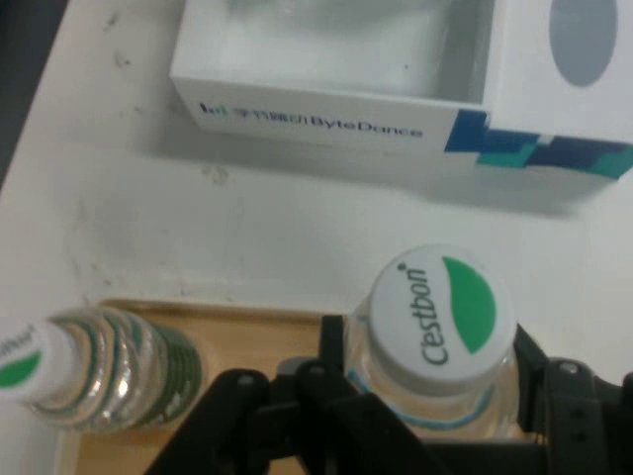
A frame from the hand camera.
Along the viewing direction, how far away is the spot at <412, 40>?
Roughly 0.456 metres.
From the camera, how far is the spot at <432, 125>?
Roughly 0.382 metres.
Say which is nearer to the lens: the spot at <294, 391> or the spot at <323, 164>.
The spot at <294, 391>.
which of the spot at <408, 105> and the spot at <213, 189> does the camera see from farther away
The spot at <213, 189>.
please estimate depth for the spot at <391, 182>
Roughly 0.430 metres.
How far does the spot at <294, 391> sit from the spot at <391, 182>?
Roughly 0.310 metres.
